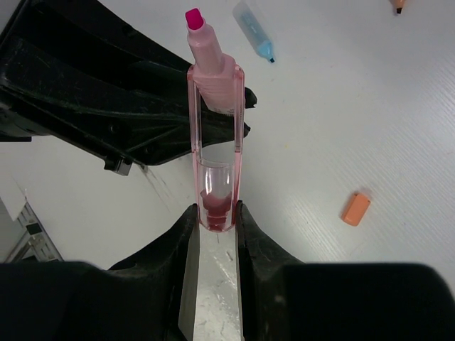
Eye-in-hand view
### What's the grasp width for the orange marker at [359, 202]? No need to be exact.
Probably around 1 inch.

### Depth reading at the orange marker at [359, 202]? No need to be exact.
14 inches.

